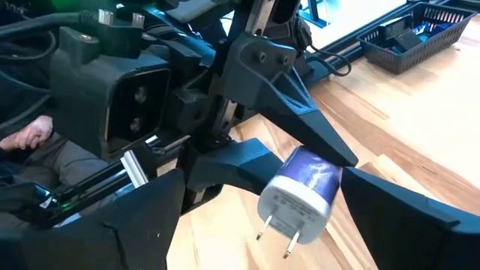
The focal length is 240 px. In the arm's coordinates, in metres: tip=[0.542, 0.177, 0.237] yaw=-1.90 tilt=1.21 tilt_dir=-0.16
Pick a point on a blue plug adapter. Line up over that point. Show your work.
Blue plug adapter: at (300, 190)
Spot straight below the gripper: (269, 177)
Offset right in the image ≈ 0.012 m
Offset up in the image ≈ -0.008 m
Image right, in the arm's axes = (cos(yaw), sin(yaw)) = (cos(-1.90), sin(-1.90)) = (-0.323, -0.946)
Image up, in the arm's axes = (-sin(yaw), cos(yaw)) = (0.946, -0.323)
Move = offset right * image right + offset up * image up = 0.012 * (-0.323, -0.946) + (-0.008) * (0.946, -0.323) = (-0.011, -0.009) m
Target = tip + move = (0.542, 0.177) + (-0.011, -0.009) = (0.531, 0.168) m
Length of the move = sqrt((-0.011)^2 + (-0.009)^2) = 0.014 m
Lined up already (within 0.02 m)? 0.014 < 0.02, so yes
